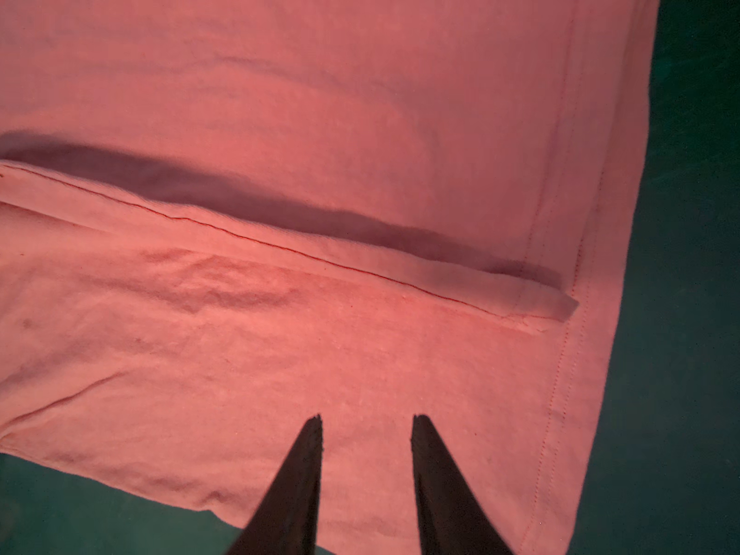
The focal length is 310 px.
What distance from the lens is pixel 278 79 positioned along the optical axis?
15.3cm

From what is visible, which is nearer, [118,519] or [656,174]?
[656,174]

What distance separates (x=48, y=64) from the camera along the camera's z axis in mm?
168

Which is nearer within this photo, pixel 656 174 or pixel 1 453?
pixel 656 174

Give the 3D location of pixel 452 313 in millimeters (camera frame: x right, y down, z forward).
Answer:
(42, 17, 163)

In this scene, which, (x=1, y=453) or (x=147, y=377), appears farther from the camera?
(x=1, y=453)

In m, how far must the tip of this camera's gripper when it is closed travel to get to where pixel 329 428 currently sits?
0.094

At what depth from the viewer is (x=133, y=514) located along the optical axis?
216 mm

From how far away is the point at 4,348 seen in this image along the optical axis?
0.678 ft

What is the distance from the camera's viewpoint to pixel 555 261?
0.494 feet

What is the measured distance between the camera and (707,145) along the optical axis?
137 mm

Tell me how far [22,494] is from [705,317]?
1.450 feet

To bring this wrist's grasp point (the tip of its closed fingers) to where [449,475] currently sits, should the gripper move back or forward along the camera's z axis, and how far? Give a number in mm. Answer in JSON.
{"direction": "back", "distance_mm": 23}

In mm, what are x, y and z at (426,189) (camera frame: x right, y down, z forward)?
(27, -41, 153)

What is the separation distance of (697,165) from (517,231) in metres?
0.077

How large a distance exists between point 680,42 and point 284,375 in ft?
0.777

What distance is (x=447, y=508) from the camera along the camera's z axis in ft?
0.213

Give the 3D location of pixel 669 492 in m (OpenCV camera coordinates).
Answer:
(0.148, 0.099, 0.164)

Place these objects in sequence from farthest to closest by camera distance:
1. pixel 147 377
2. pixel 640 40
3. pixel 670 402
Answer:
pixel 147 377 > pixel 670 402 > pixel 640 40

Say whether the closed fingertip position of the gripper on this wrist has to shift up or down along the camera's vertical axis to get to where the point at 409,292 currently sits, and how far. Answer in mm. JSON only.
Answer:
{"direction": "up", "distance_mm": 40}

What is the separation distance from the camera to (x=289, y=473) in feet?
0.238

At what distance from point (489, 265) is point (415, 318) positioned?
0.045 m

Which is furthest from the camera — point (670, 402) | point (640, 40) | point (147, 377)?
point (147, 377)

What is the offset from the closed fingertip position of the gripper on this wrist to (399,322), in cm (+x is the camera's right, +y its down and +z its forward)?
(2.0, -2.5, 7.0)

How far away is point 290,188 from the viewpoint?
162 millimetres

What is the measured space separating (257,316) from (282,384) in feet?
0.131

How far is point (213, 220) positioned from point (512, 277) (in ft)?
0.485
